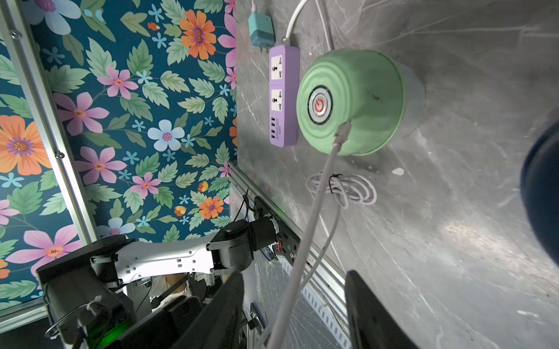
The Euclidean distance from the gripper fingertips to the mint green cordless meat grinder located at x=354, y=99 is 11.8cm.
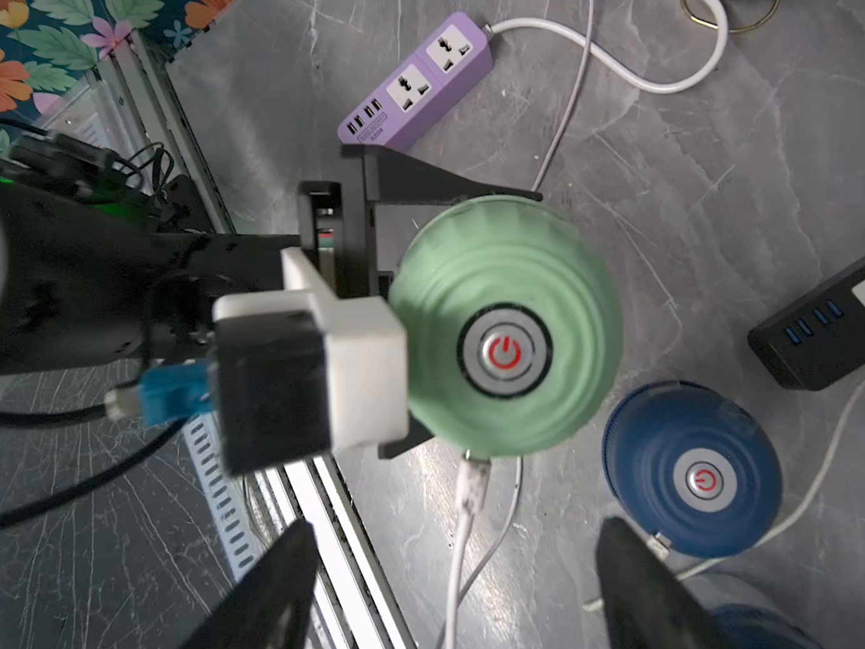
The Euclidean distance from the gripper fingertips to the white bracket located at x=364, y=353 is 4.5cm.
